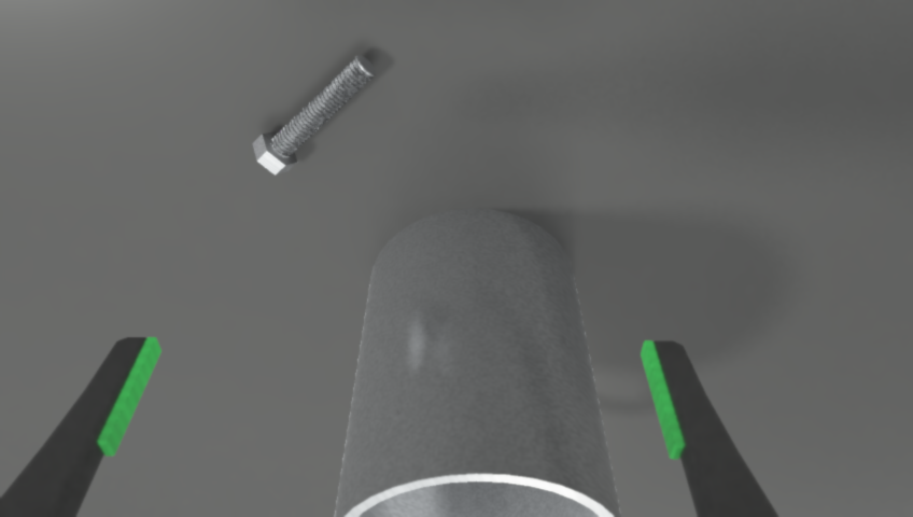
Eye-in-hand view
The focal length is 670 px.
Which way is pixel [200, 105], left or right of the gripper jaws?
Left.
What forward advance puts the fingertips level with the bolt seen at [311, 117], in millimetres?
93 millimetres.
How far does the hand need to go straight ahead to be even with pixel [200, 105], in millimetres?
103 millimetres.
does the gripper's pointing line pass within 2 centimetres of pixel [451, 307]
No.
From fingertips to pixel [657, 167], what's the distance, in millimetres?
132 millimetres.
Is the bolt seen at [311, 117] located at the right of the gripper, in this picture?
No.
